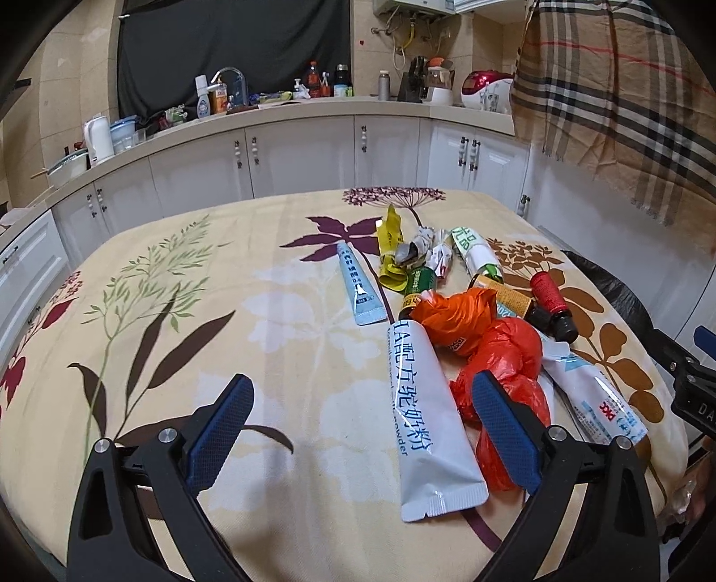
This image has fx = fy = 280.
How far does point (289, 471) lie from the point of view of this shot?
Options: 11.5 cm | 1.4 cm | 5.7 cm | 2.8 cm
11.5 cm
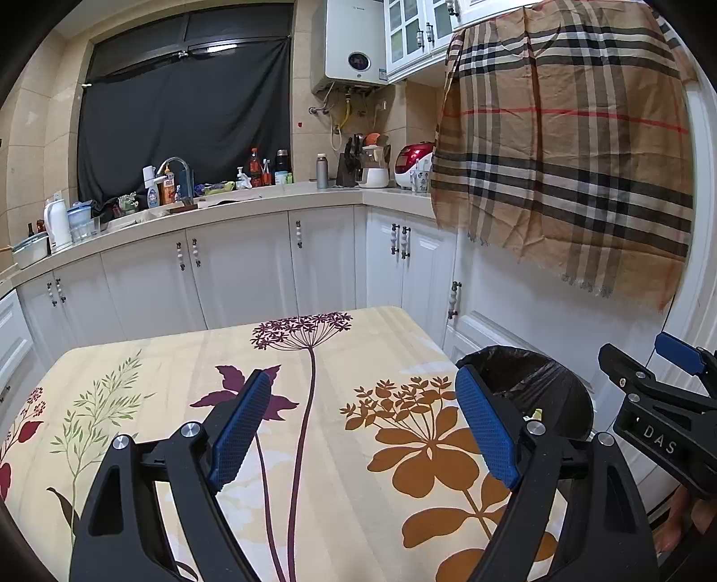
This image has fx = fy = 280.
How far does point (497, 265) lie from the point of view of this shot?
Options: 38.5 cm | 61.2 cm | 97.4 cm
61.2 cm
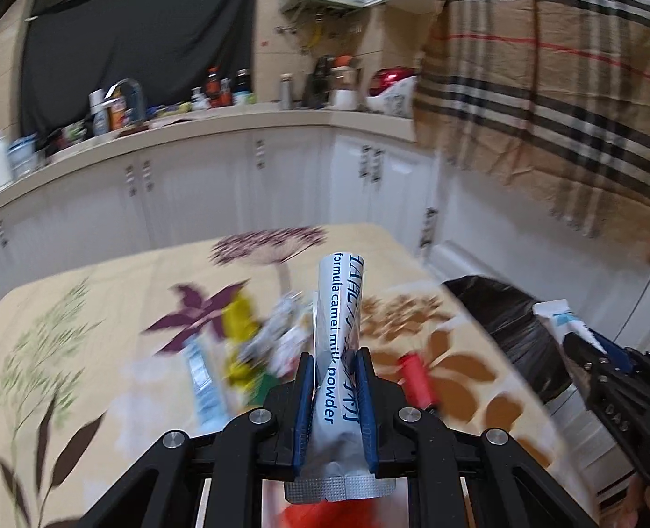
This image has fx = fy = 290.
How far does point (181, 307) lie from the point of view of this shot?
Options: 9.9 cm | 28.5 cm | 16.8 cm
28.5 cm
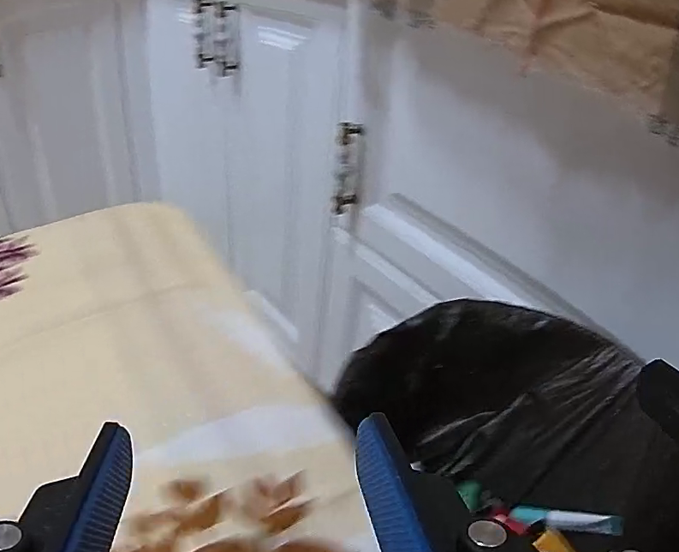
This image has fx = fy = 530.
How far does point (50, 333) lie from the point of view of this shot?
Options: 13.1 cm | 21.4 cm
21.4 cm
